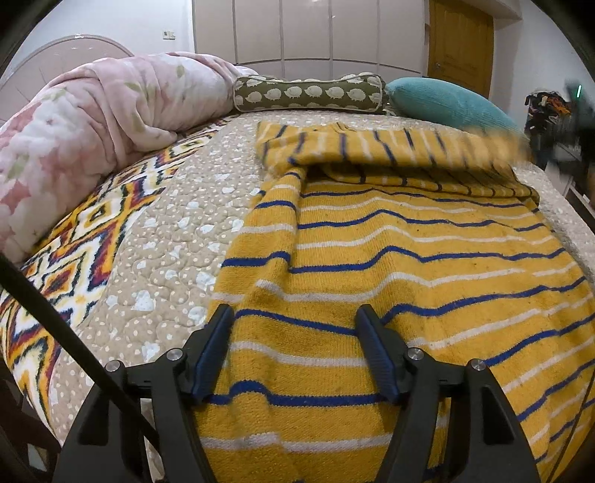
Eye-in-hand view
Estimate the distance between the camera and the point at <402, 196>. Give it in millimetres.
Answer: ~186mm
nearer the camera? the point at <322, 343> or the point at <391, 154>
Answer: the point at <322, 343>
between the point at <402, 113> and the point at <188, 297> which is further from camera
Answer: the point at <402, 113>
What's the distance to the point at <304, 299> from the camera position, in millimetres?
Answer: ~113mm
